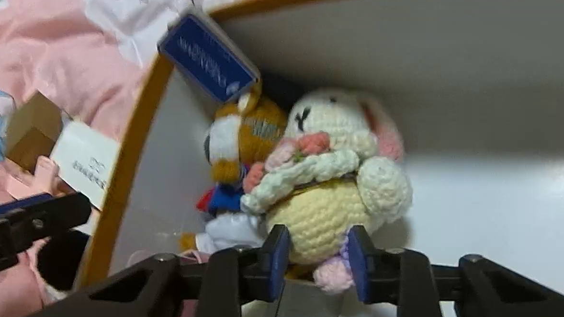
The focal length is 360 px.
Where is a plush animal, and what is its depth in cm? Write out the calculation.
Position in the image: (332, 176)
Opposite edges: (279, 142), (386, 222)
Size in pixels = √((386 - 279)² + (222 - 142)²) = 134 px
Real size ≈ 6.6 cm
Distance from the camera = focal length × real size / size in pixels = 360 × 6.6 / 134 = 17.7 cm
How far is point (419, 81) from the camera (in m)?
0.209
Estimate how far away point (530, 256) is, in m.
0.166
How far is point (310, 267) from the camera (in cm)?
17.3
